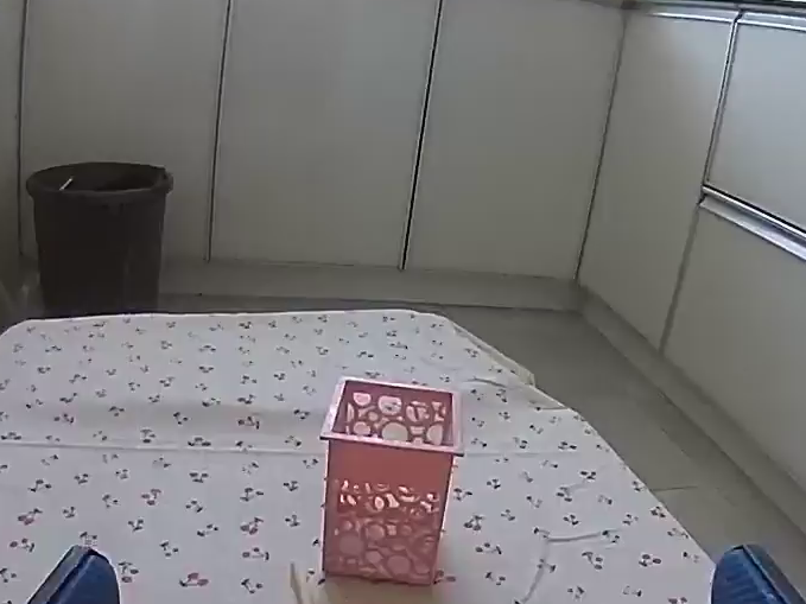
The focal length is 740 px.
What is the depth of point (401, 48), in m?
1.329
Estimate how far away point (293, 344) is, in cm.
70.8
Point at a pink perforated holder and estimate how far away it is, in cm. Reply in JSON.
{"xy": [370, 478], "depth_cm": 40.0}
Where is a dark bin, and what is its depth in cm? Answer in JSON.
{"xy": [100, 210], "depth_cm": 105.5}
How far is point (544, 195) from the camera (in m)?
1.534
